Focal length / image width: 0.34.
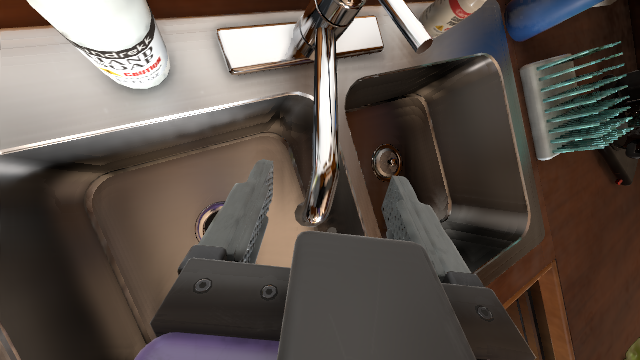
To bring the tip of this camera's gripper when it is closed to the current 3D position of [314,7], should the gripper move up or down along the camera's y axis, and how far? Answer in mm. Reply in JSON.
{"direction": "up", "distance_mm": 171}

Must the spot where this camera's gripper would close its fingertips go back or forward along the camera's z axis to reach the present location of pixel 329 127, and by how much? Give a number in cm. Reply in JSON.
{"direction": "forward", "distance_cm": 2.9}

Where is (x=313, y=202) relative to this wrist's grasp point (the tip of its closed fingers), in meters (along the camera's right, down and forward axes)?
(-0.012, 0.013, 0.018)

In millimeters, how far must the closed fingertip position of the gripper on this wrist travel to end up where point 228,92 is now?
183

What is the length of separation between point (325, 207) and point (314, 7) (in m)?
0.195

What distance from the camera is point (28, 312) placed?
22.1cm

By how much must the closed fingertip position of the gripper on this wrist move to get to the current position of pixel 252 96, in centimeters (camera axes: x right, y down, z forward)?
(-8.6, -10.1, 11.6)

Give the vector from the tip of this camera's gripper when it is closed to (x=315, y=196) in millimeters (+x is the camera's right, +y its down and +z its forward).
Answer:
(-10, 8, 17)

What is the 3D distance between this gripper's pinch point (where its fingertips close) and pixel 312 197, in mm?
24

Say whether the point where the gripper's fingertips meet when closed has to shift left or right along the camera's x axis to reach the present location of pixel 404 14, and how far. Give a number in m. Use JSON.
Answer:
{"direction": "right", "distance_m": 0.053}

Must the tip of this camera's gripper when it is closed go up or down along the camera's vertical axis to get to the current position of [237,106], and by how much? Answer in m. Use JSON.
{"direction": "up", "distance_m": 0.089}

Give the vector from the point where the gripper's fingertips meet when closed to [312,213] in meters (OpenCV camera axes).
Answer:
(-0.013, 0.021, 0.020)

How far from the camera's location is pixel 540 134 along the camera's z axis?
1.581 ft

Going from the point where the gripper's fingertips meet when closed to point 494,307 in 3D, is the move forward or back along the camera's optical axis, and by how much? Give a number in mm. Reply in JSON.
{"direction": "back", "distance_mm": 89}

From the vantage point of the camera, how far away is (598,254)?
2.017 feet

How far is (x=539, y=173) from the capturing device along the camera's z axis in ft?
1.673

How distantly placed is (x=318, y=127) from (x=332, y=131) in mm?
12

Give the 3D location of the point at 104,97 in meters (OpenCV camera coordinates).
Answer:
(-0.203, -0.078, 0.222)

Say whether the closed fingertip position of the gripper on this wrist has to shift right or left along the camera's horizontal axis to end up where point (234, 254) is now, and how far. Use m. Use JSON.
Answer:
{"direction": "left", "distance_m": 0.038}
